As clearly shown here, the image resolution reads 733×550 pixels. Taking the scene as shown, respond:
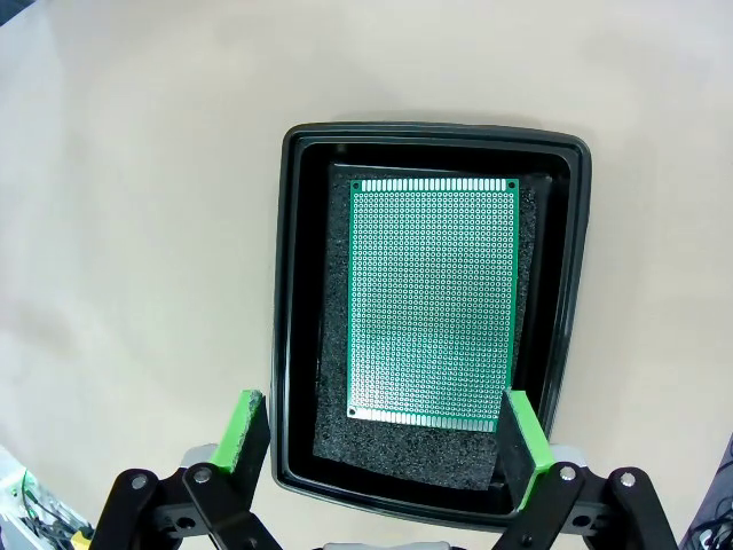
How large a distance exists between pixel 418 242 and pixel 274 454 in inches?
5.36

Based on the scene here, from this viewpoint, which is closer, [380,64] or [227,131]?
[380,64]

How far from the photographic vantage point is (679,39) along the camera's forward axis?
0.497 ft

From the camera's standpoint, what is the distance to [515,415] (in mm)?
118

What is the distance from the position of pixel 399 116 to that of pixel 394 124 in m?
0.034

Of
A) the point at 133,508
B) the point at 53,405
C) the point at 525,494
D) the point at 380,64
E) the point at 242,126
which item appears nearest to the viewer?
the point at 133,508

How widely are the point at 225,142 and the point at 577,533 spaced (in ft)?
0.838

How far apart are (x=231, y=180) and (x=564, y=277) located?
0.617 ft

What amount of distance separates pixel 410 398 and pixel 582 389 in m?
0.090

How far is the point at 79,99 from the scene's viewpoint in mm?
271

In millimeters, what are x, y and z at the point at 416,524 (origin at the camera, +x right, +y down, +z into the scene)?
(29, 144, 219)

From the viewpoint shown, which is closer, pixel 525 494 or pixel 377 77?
pixel 525 494

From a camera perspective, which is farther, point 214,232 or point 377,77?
point 214,232

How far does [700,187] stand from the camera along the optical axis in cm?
16.0

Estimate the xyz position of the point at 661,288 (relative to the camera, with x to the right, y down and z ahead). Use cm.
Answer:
(14.8, 0.2, 17.2)

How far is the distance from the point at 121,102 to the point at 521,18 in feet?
0.923

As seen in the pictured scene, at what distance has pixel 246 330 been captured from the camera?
238mm

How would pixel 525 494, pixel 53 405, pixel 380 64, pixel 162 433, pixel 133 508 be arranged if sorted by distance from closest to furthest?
pixel 133 508, pixel 525 494, pixel 380 64, pixel 162 433, pixel 53 405

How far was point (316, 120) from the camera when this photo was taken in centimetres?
21.4

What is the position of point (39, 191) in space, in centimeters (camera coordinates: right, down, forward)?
(-31.2, -8.7, 29.6)

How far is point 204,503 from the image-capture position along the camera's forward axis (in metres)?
0.080

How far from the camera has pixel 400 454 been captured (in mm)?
206

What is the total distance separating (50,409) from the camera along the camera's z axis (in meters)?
0.321
